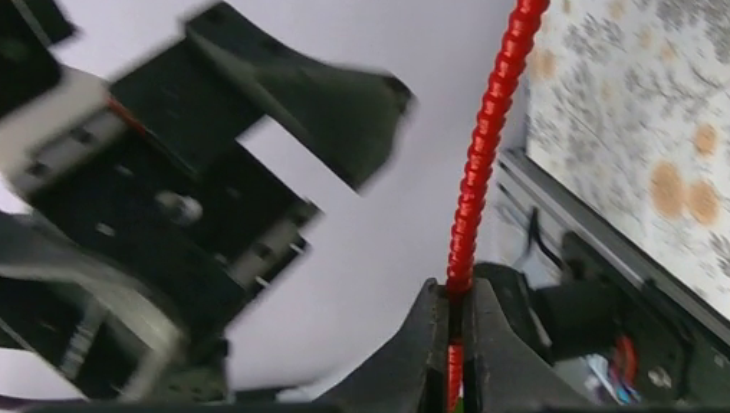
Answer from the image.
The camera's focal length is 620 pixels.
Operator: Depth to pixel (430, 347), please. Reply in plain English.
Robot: It's 3.9 inches away.
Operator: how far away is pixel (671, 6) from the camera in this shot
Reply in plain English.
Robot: 14.5 inches or so.
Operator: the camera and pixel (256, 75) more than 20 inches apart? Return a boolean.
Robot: false
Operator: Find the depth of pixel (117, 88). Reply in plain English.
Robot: The camera is 10.0 inches from pixel (117, 88).
